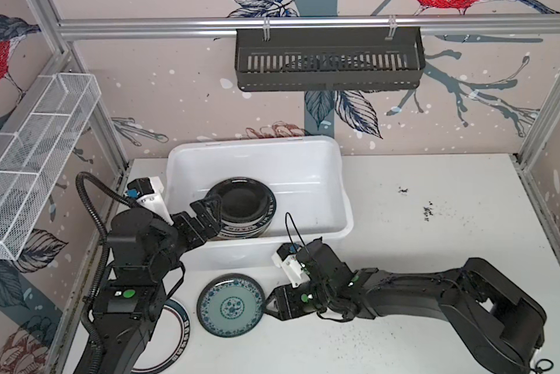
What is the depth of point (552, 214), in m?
1.165
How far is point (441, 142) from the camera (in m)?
1.251
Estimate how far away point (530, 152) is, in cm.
124.6
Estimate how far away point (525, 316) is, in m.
0.533
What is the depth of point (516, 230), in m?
1.091
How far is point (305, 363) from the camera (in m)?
0.865
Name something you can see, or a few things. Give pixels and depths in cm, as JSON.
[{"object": "teal patterned small plate", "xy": [230, 304], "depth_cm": 95.1}, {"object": "black plate", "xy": [249, 195], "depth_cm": 111.4}]
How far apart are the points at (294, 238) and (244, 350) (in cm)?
25.5
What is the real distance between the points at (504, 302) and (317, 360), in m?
0.443
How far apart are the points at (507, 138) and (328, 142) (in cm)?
56.2
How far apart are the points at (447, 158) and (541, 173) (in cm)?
28.3
